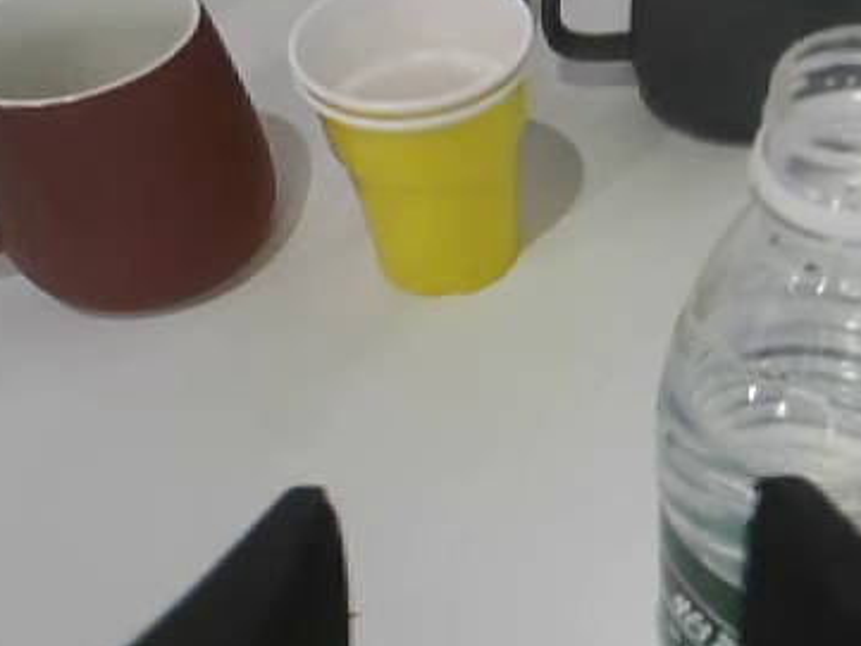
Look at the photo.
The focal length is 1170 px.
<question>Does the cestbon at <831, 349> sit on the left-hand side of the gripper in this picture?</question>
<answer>No.</answer>
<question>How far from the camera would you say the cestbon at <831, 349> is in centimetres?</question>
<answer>Seen from the camera, the cestbon at <831, 349> lies at a depth of 18.8 centimeters.</answer>
